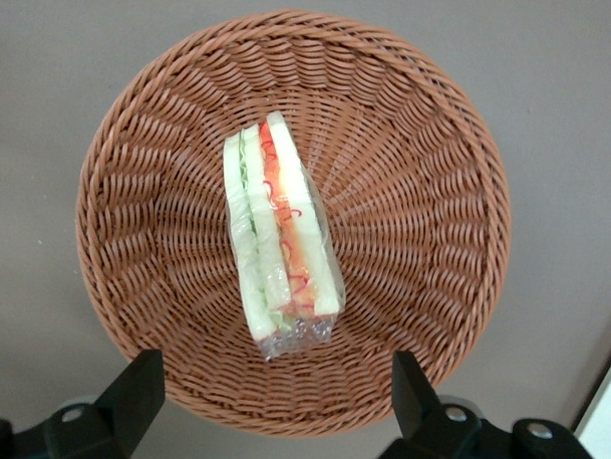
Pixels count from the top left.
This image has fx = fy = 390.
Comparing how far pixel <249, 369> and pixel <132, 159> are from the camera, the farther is pixel <249, 369>.
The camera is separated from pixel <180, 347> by 30.2 centimetres.
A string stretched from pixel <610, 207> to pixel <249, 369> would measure 32.1 centimetres.
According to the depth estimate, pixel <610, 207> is 31.0 centimetres from the camera.
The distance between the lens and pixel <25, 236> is 31.9 centimetres.
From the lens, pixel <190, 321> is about 31.7 centimetres away.
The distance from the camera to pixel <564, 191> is 30.8 centimetres.
